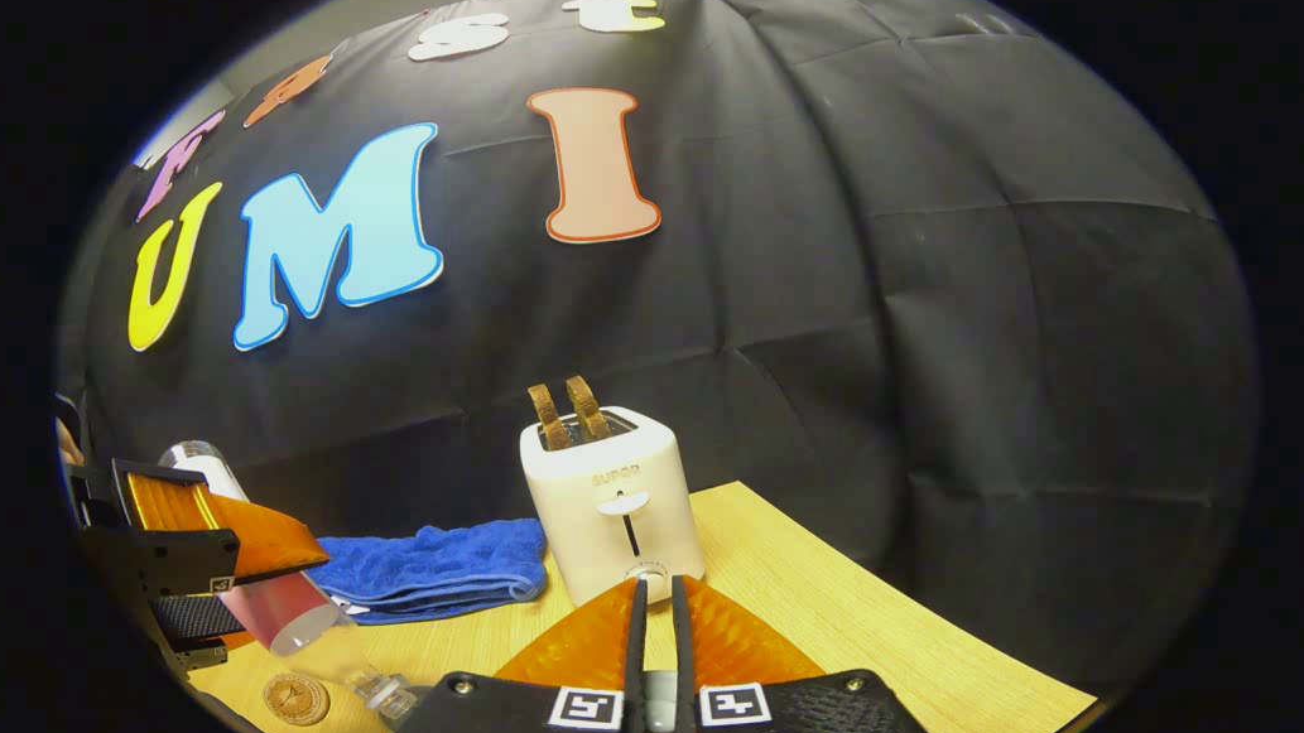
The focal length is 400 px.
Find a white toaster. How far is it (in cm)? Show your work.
Position in the image: (610, 495)
Endpoints: (541, 526), (687, 489)
Apparent size = √((687 - 541)² + (526 - 489)²) = 151 px
Real size ≈ 11.9 cm
Depth = focal length × real size / apparent size = 400 × 11.9 / 151 = 31.5 cm
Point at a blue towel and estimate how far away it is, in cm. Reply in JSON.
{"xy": [442, 574], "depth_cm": 35.1}
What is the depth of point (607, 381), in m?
0.542
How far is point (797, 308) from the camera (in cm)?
52.0
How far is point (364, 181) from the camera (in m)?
0.359
